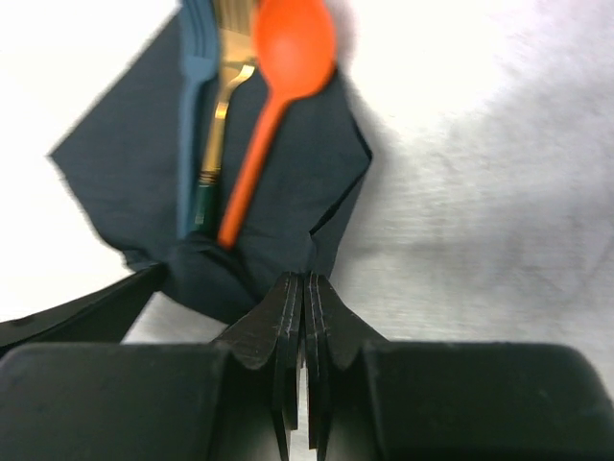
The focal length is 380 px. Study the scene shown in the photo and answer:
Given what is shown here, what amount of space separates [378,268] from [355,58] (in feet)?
0.313

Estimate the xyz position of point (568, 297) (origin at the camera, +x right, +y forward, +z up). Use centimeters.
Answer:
(10.6, 15.0, -2.7)

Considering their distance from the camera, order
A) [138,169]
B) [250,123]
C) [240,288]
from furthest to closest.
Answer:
[138,169] > [240,288] > [250,123]

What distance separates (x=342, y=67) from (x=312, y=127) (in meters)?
0.029

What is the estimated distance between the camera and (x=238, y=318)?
0.735ft

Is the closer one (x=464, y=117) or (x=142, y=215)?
(x=464, y=117)

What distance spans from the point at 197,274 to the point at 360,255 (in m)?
0.097

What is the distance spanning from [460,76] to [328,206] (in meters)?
0.079

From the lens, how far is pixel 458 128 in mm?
150

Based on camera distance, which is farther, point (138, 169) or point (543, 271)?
point (138, 169)

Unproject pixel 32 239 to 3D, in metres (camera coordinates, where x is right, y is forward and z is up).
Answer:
(-0.229, 0.313, -0.009)

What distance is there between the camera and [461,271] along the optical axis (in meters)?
0.166

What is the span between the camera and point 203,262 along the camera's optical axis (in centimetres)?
21.3

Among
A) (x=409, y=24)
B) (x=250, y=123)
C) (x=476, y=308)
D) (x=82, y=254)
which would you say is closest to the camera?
(x=409, y=24)

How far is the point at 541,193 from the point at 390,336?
9.5cm

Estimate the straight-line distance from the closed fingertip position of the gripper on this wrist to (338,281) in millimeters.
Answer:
50

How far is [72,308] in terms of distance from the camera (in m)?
0.198

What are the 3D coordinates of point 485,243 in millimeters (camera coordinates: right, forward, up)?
(76, 158, -6)

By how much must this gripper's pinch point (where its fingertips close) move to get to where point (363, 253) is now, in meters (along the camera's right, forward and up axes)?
(0.031, 0.034, 0.007)

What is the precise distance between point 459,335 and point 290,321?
0.374 ft

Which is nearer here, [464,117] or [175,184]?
[464,117]

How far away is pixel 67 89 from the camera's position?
0.243 metres

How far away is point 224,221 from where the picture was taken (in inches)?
8.34

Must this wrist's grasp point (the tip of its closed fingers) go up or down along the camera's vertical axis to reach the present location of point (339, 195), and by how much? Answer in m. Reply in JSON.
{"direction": "up", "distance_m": 0.035}

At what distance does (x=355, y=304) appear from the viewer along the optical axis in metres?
0.194

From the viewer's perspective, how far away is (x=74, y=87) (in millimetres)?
239

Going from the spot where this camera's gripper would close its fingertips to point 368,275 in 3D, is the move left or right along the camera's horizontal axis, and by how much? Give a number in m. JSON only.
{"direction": "right", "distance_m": 0.034}
